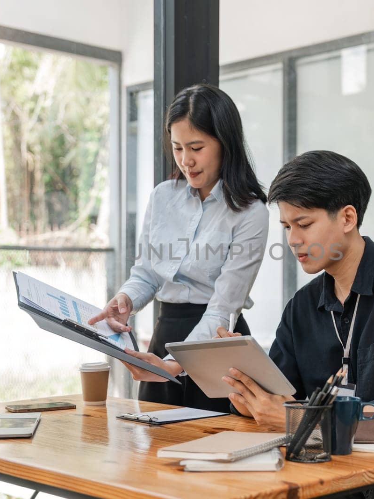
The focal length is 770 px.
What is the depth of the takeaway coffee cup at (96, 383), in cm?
194.2
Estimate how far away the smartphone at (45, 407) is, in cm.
184.4
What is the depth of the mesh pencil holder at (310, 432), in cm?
127.5
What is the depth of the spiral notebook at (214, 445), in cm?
124.4
